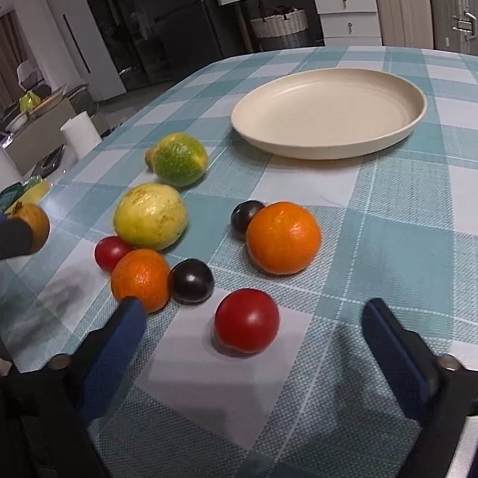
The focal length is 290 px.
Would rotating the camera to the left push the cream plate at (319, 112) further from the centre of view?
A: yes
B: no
A
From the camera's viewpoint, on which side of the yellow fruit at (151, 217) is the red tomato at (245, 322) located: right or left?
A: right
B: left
A
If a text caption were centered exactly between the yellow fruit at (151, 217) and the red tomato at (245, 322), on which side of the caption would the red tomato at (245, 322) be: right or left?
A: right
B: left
A
